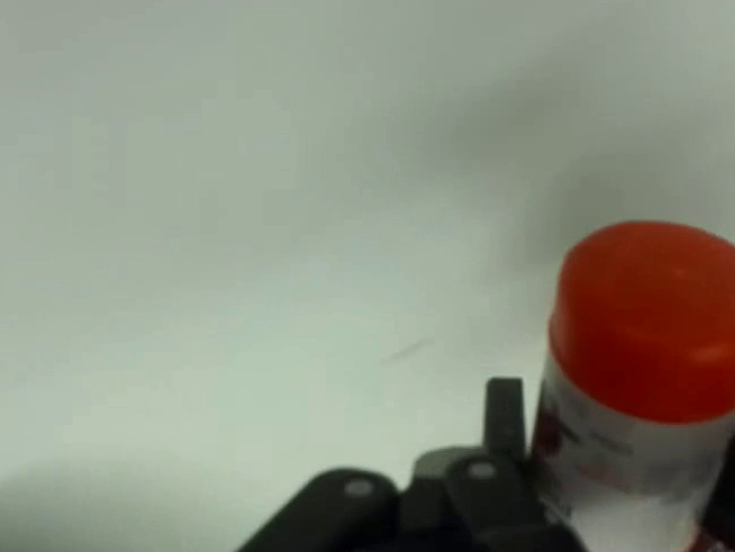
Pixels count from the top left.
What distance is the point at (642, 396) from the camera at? 4.9 in
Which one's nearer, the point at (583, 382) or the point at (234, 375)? the point at (583, 382)
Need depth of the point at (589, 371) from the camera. 5.1 in
